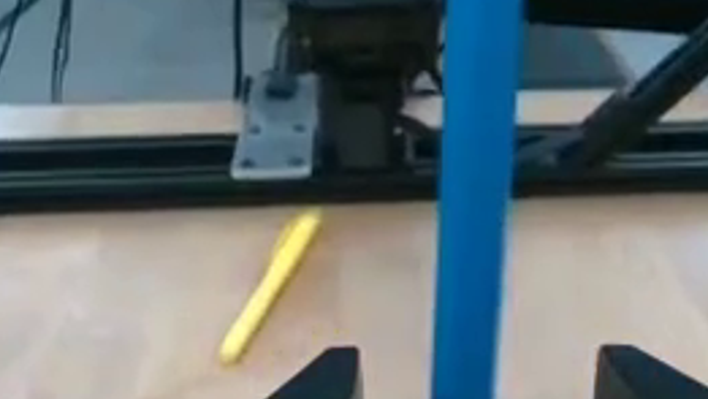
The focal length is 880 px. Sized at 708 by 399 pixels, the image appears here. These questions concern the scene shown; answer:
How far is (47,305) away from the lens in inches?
18.64

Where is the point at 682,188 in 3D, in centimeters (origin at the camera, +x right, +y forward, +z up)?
(21.4, 56.0, 0.7)

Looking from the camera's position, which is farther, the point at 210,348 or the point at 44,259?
the point at 44,259

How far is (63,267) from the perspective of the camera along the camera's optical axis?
0.506 metres

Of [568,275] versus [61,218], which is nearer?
[568,275]

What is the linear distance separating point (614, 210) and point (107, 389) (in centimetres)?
31.8

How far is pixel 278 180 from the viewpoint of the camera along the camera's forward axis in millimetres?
558

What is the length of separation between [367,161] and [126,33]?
8.961 ft

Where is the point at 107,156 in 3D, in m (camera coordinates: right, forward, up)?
(-0.165, 0.602, 0.028)

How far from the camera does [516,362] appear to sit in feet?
1.367

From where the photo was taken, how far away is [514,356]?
421 mm

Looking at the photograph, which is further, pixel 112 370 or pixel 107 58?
pixel 107 58

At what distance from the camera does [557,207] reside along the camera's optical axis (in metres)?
0.549

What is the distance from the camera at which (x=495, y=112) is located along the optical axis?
3.39 inches

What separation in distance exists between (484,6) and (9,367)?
40.0 centimetres

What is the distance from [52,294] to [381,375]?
192mm

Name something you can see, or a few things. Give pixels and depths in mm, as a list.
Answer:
- pen (269, 289): 467 mm

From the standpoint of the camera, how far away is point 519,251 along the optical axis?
50.5 cm
